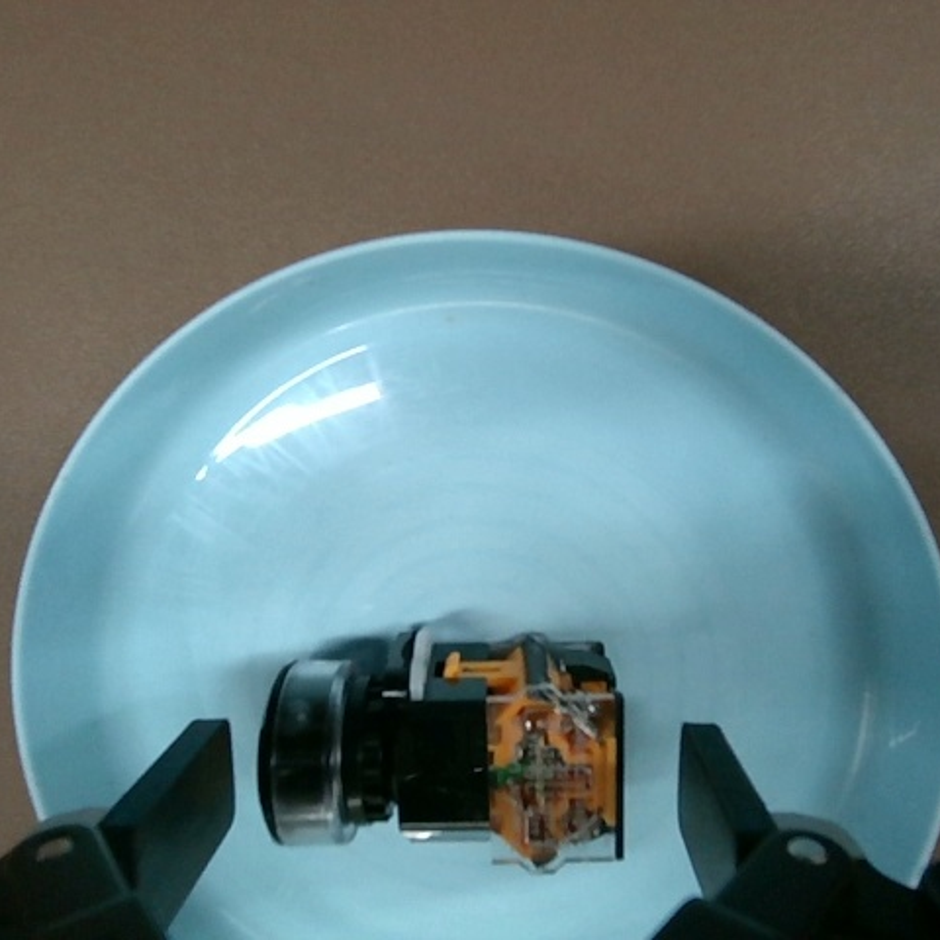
- wrist camera vertical offset from the gripper's centerline to the pale blue plate at (459,373)
Roughly is fine. Say it as you would aloud.
- up eight centimetres
- Is 2 centimetres more than the distance from the fingertips to the orange switch at (449,754)? Write 1 for yes and 0 for no.
- 0
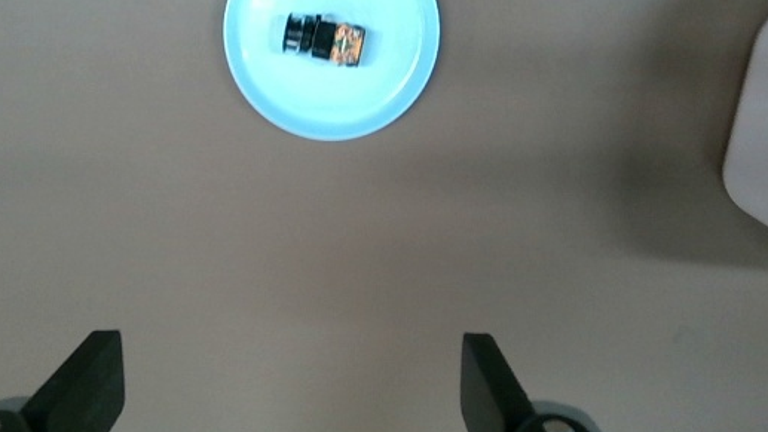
- wrist camera vertical offset from the gripper's centerline to the round light-blue plate at (281,89)
Roughly is fine. Say it as you would aloud.
- up eight centimetres
- Is 60 centimetres more than the distance from the fingertips to the tiny black blocky orange switch at (326,39)? Write 1 for yes and 0 for no.
- 1
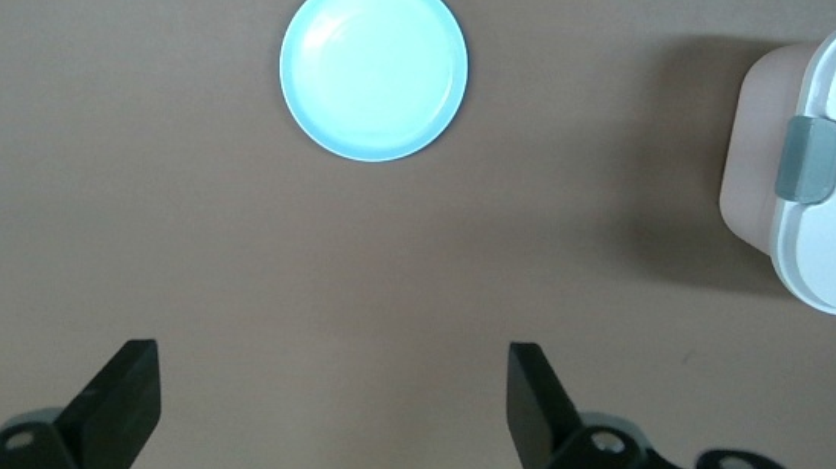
- wrist camera vertical offset from the gripper's centerline to the box at (809,177)
Roughly is fine. Say it as you would aloud.
- up two centimetres
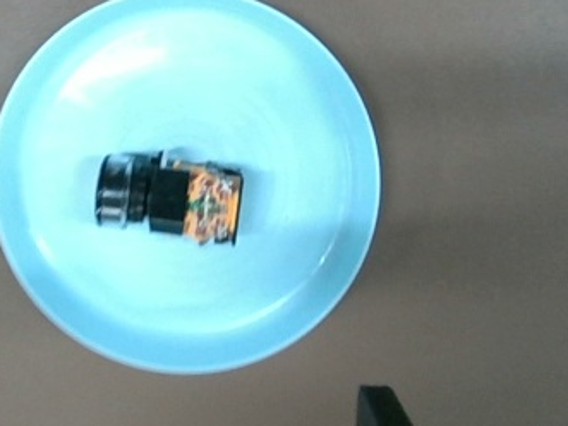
- wrist camera vertical offset from the gripper's centerline to the switch at (172,201)
Roughly is fine. Say it as you would aloud.
- up four centimetres
